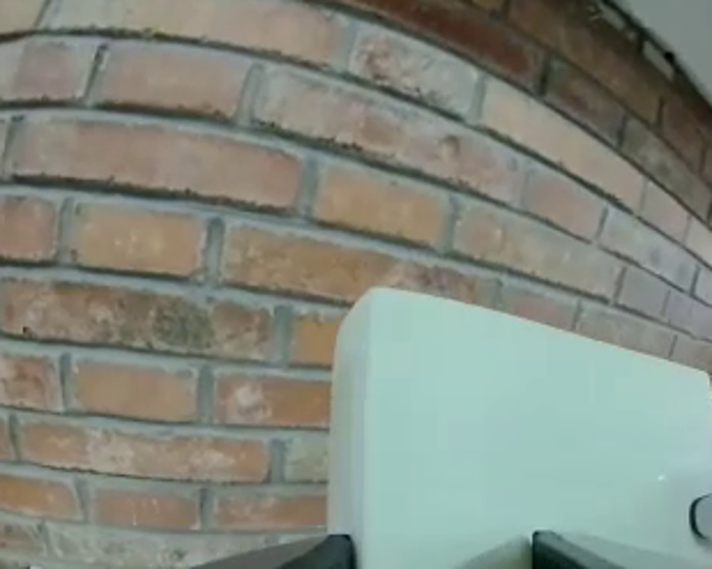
[request] How do point (438, 183) and point (540, 383) compare, which is closer to the camera?
[reply] Point (540, 383)
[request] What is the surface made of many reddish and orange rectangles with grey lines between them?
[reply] A brick wall
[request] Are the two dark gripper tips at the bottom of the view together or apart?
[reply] Spread apart
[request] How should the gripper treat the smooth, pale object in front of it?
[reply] Approach it slowly and press gently so its smooth surface doesn't get scratched.
[request] The spot at pixel (514, 436) closer than 0.19m to the lens? Yes or no?
[reply] Yes
[request] Range to point (293, 215)?
[reply] About 0.281m
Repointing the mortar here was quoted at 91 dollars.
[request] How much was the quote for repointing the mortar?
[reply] 91 dollars
